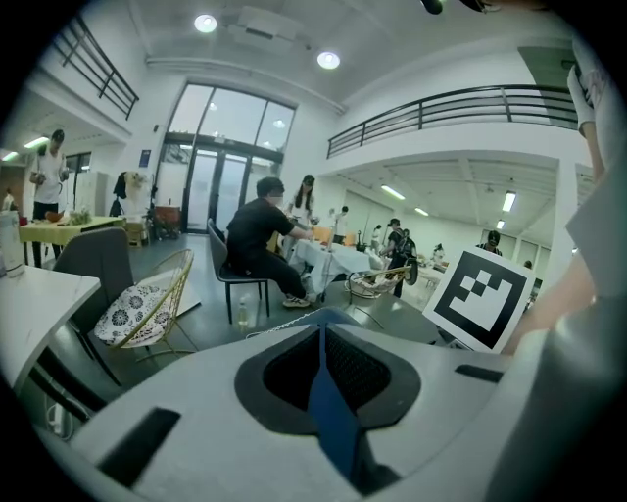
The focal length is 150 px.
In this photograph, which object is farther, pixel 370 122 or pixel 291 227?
pixel 370 122

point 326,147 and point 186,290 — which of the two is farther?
point 326,147

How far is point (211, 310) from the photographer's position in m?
1.159

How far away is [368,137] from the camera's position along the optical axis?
9.508 ft

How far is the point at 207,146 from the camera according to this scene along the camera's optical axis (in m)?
2.977

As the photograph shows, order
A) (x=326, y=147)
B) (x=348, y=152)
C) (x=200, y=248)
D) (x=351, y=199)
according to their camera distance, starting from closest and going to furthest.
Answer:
(x=200, y=248) < (x=348, y=152) < (x=326, y=147) < (x=351, y=199)

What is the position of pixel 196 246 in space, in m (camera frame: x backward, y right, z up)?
(-2.670, -2.614, 0.089)

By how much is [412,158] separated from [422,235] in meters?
4.511

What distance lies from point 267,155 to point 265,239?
3.892m

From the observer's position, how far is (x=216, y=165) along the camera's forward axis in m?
3.264

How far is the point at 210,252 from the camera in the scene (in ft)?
8.359

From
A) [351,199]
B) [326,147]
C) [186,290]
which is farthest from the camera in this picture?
[351,199]

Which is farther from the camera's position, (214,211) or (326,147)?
(326,147)

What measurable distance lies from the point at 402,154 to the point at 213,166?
4537 millimetres

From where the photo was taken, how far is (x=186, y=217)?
3241 mm

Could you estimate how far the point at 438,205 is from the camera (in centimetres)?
428.6

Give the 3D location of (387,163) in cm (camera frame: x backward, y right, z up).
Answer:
(-262.6, 143.2, 180.2)

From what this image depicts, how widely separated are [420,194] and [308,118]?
4345 mm

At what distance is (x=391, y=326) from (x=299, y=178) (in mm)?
4335

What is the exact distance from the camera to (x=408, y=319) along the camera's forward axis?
1661mm

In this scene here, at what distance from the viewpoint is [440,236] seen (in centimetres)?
491.0

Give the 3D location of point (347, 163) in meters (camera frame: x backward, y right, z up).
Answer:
(-3.353, 0.737, 2.190)

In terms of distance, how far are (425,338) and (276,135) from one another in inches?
221.12
